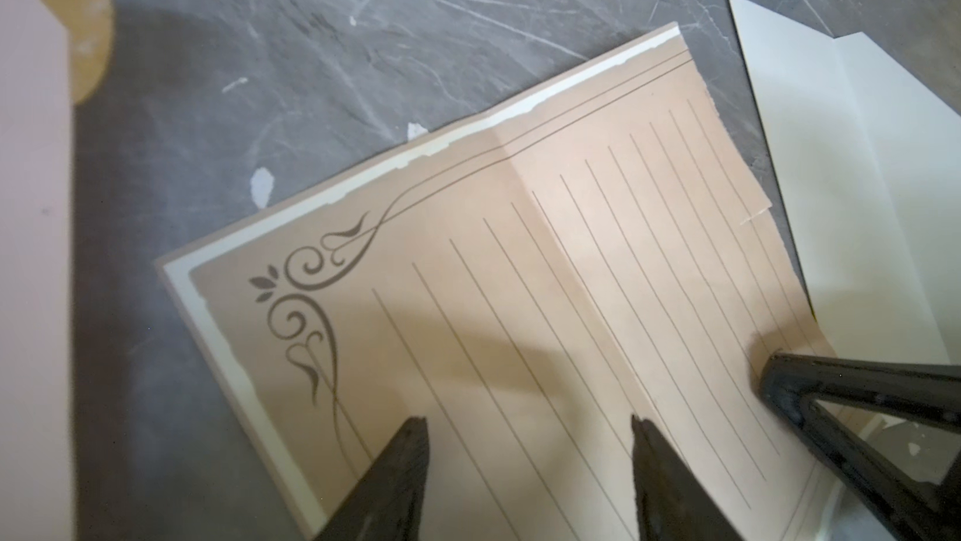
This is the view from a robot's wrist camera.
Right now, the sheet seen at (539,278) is 1.8 in from the gripper tips.
